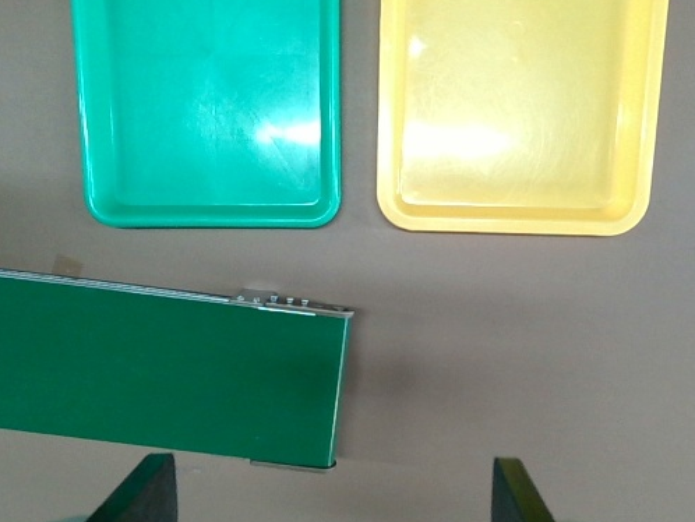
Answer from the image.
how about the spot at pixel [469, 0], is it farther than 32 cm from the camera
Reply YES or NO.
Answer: YES
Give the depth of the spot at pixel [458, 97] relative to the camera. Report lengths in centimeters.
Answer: 53.2
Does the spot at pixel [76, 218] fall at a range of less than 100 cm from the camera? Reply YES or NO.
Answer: YES
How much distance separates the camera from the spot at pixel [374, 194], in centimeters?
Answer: 54.9
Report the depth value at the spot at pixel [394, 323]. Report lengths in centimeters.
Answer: 56.4
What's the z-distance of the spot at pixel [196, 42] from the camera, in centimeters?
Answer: 54.2
